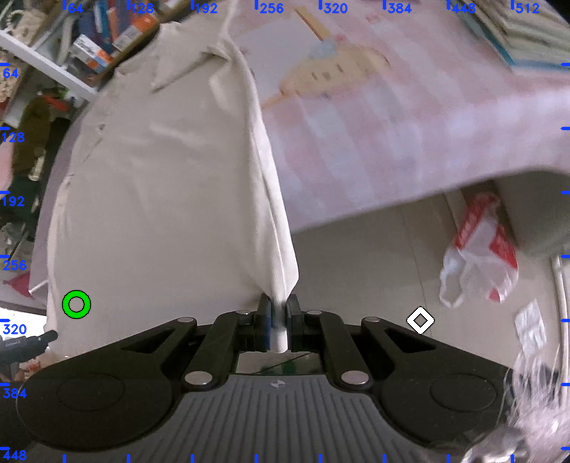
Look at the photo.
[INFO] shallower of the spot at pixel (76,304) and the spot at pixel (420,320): The spot at pixel (76,304)
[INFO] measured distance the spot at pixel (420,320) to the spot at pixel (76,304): 86.6 cm
